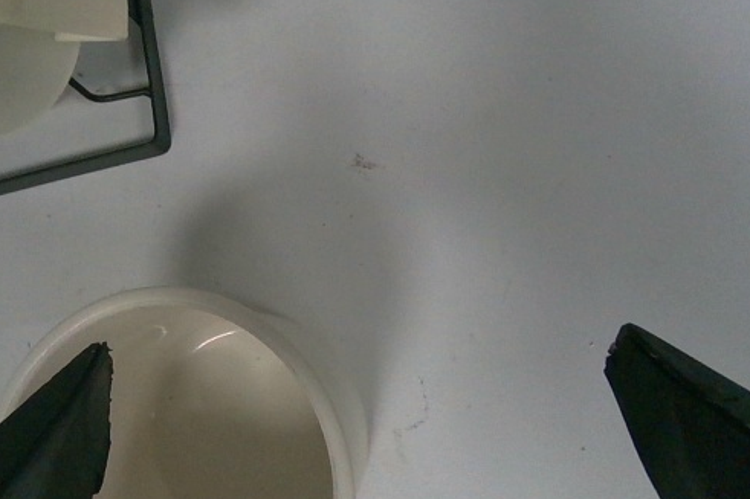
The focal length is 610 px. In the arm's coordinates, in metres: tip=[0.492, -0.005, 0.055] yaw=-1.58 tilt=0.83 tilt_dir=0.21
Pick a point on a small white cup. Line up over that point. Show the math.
Small white cup: at (242, 443)
Spot straight below the gripper: (384, 368)
Gap right in the image ≈ -0.056 m
Gap up in the image ≈ -0.029 m
Image right, in the arm's axes = (cos(yaw), sin(yaw)) = (cos(-1.58), sin(-1.58)) = (-0.009, -1.000)
Image up, in the arm's axes = (-sin(yaw), cos(yaw)) = (1.000, -0.009)
Move = gap right * image right + gap up * image up = -0.056 * (-0.009, -1.000) + (-0.029) * (1.000, -0.009) = (-0.028, 0.056) m
Goal = tip + move = (0.492, -0.005) + (-0.028, 0.056) = (0.464, 0.051) m
Length of the move = sqrt((-0.028)^2 + 0.056^2) = 0.063 m
Lined up before the move (within 0.02 m)? 0.063 >= 0.02, so no
